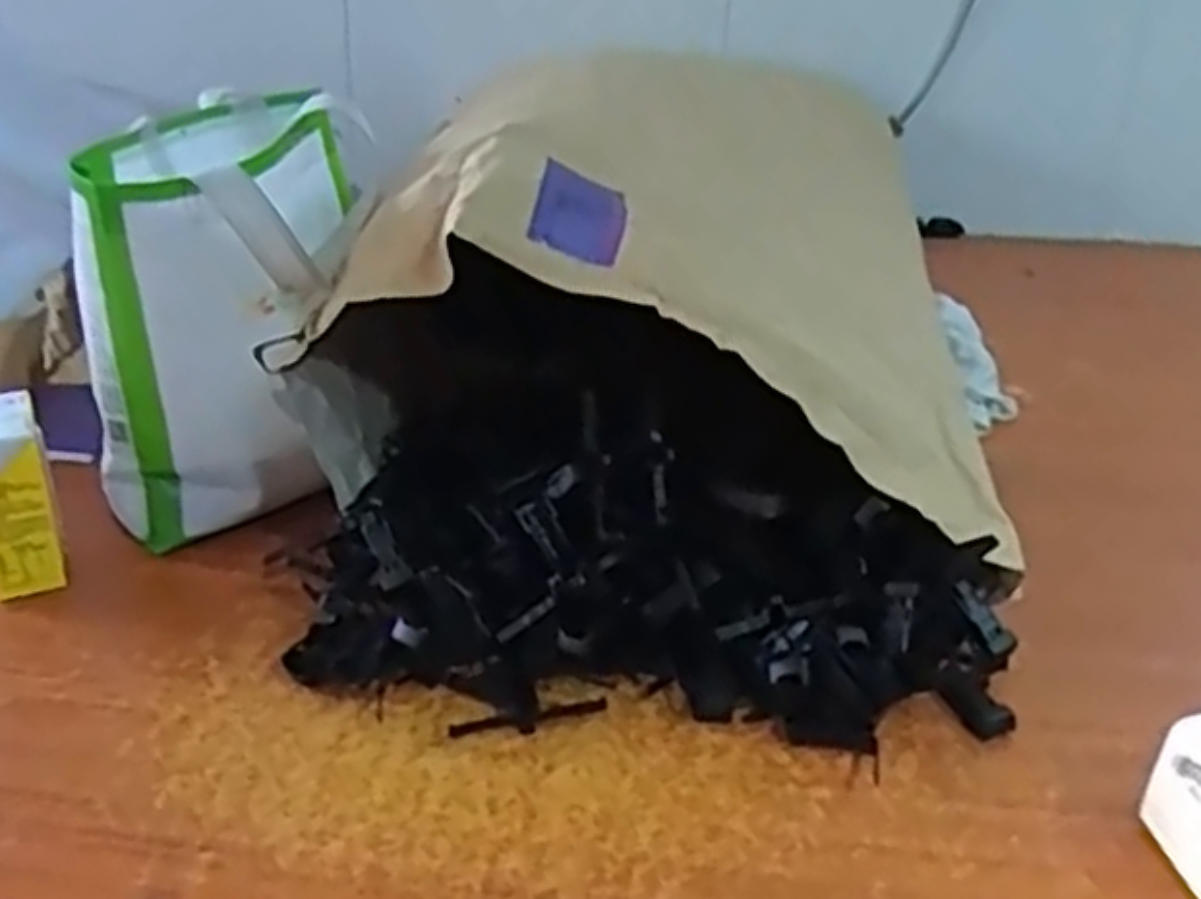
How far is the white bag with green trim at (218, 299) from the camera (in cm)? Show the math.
Opposite edges: (215, 91), (226, 528)
Actual size ≈ 28.8 cm
Size in pixels = √((226 - 215)² + (528 - 91)²) = 437 px
Focal length ≈ 1240 px
Distance = focal length × actual size / size in pixels = 1240 × 28.8 / 437 = 81.7 cm
